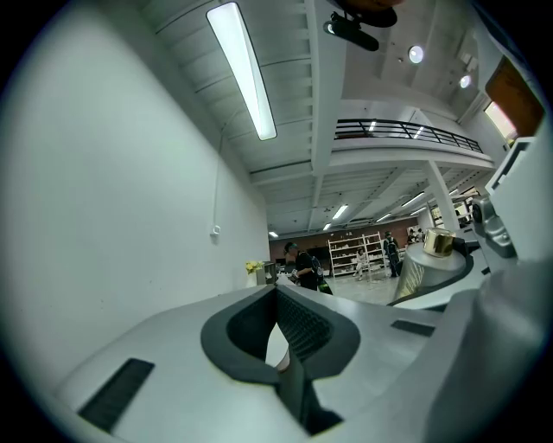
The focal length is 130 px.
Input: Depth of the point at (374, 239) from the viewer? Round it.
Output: 451 cm
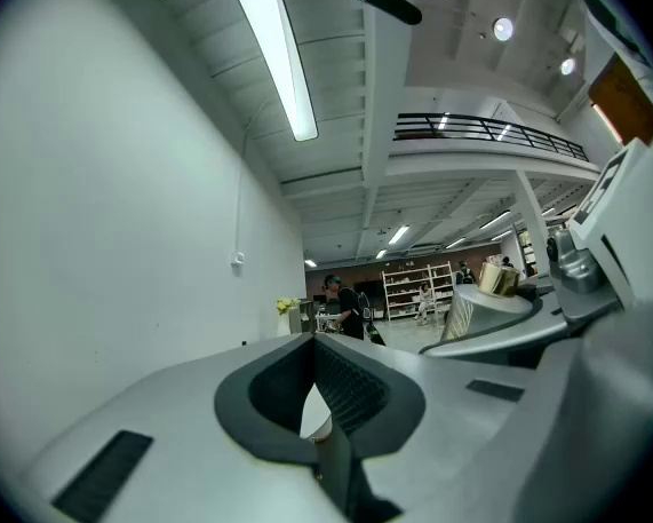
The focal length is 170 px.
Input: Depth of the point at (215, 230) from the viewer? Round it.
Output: 86 cm
